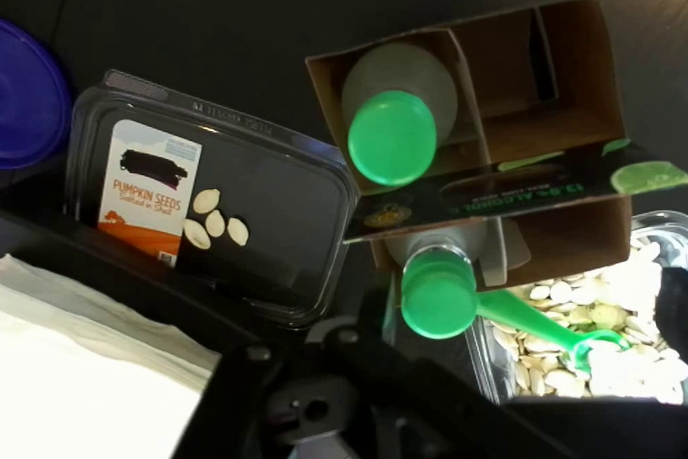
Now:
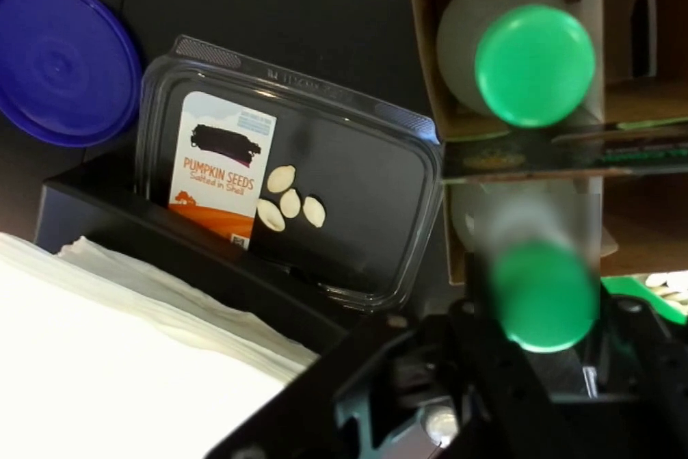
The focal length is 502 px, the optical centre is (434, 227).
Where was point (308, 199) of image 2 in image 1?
[232, 220]
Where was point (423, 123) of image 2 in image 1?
[336, 154]
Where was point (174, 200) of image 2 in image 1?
[103, 219]
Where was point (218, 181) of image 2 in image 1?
[146, 202]
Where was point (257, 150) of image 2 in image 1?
[184, 174]
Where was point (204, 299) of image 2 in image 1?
[127, 313]
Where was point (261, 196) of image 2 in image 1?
[188, 216]
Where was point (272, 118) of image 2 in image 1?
[198, 145]
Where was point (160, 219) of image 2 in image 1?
[87, 239]
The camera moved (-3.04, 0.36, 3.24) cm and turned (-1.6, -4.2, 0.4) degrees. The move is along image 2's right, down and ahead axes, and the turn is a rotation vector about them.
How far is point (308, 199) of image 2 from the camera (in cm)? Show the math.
Match in image 1: (232, 220)
Lens distortion: small
Without the rotation = (232, 220) rotated by (1.6, 4.2, -0.4) degrees = (273, 208)
Parallax in x = 273 − 308 = -35 px
Pixels from centre = 273 − 434 = -161 px
Depth = (focal length × move right − pixels from centre × move ahead) / parallax = (502 × (-3.04) − (-161) × 3.24) / (-35) = (-1526.08 − (-521.64)) / (-35) = -1004.44 / (-35) = 28.7 cm
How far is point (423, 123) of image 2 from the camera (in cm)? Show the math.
Match in image 1: (336, 154)
Lens distortion: small
Without the rotation = (336, 154) rotated by (1.6, 4.2, -0.4) degrees = (373, 141)
Parallax in x = 373 − 423 = -50 px
Pixels from centre = 373 − 434 = -61 px
Depth = (focal length × move right − pixels from centre × move ahead) / parallax = (502 × (-3.04) − (-61) × 3.24) / (-50) = (-1526.08 − (-197.64)) / (-50) = -1328.44 / (-50) = 26.6 cm
